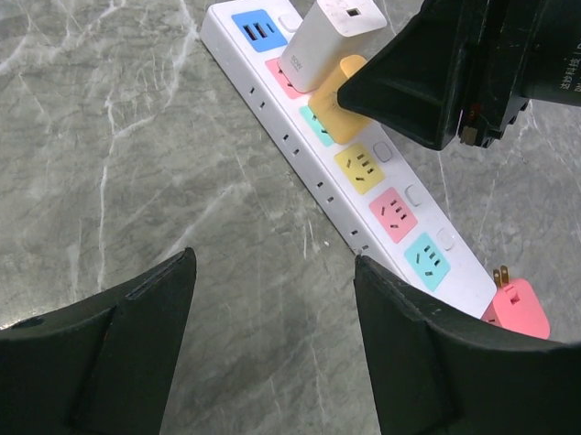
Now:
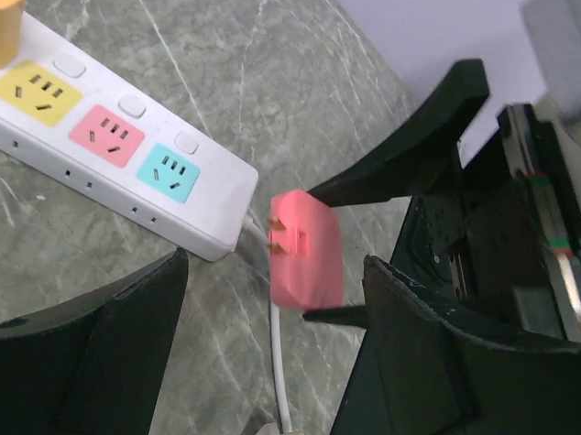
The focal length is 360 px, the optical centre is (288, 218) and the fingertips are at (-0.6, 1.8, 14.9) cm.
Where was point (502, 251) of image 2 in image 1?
out of view
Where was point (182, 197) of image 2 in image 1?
[432, 286]
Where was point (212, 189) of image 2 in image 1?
[456, 289]
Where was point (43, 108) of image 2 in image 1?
[359, 179]
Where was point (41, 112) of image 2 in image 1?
[357, 182]
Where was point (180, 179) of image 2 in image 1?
[433, 269]
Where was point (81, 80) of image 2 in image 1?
[386, 165]
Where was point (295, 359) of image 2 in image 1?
out of view
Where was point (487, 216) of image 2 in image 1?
out of view
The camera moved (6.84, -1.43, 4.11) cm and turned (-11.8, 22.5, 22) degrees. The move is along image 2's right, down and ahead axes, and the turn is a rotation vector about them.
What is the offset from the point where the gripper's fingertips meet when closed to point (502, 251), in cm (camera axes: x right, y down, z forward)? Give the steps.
In image 1: out of view, so can't triangulate
Estimated depth ≈ 13.8 cm
Right of the camera = (x - centre x) * depth / focal length = (502 - 288) * 13.8 / 360 = 8.2 cm
Down from the camera = (y - centre y) * depth / focal length = (251 - 218) * 13.8 / 360 = 1.3 cm
Offset = (right, down, depth) - fingertips = (8.2, 1.3, 13.8) - (-0.6, 1.8, 14.9) = (8.8, -0.5, -1.1) cm
Between the fingers? no
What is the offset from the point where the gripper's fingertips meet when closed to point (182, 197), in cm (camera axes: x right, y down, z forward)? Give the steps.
In image 1: (432, 286)
Lens distortion: small
Without the rotation = (432, 286) rotated by (11.8, -22.5, -22) degrees = (286, 182)
Shift in x = 286 - 182 = 104 px
Pixels from centre = 286 - 288 = -2 px
Depth = (focal length * move right - pixels from centre * move ahead) / shift = (360 * 6.84 - (-2) * 4.11) / 104 = (2462.4 - (-8.22)) / 104 = 2470.62 / 104 = 23.8 cm
Right of the camera = (x - centre x) * depth / focal length = (182 - 288) * 23.8 / 360 = -7.0 cm
Down from the camera = (y - centre y) * depth / focal length = (197 - 218) * 23.8 / 360 = -1.4 cm
Offset = (right, down, depth) - fingertips = (-7.0, -1.4, 23.8) - (-0.6, 1.8, 14.9) = (-6.4, -3.2, 8.9) cm
Between the fingers? no
